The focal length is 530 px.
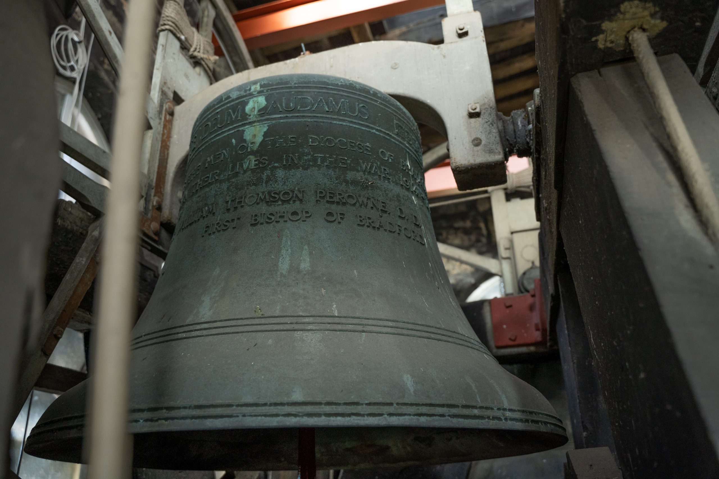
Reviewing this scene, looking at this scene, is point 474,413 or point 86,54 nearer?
point 474,413

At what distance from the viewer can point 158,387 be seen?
2.56 feet

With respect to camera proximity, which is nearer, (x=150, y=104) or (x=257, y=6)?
(x=150, y=104)

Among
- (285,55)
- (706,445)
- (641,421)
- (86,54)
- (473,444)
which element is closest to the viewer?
(706,445)

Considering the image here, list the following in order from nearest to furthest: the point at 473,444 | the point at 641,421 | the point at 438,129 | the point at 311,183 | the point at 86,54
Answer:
the point at 641,421
the point at 311,183
the point at 473,444
the point at 438,129
the point at 86,54

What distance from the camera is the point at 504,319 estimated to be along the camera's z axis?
2.80 metres

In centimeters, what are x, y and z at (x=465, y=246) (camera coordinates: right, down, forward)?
(129, 9, 643)

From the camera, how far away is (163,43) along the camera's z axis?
2391 millimetres

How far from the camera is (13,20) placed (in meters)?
0.47

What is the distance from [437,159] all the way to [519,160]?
0.94m

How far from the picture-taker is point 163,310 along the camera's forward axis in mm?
1031

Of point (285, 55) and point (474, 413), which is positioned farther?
point (285, 55)

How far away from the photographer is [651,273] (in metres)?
0.65

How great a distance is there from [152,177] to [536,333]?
6.38 ft

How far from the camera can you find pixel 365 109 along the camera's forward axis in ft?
4.20

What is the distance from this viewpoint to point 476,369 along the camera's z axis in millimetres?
939

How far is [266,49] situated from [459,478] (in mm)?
3141

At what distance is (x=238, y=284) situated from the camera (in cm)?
99

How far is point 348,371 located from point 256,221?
42 centimetres

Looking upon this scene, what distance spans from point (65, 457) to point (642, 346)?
3.74ft

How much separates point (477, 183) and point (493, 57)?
2.94 m

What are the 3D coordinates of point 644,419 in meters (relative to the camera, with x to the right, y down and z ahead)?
(0.42, 0.27, 0.78)

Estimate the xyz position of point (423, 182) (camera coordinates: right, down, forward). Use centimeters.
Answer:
(17, -15, 140)
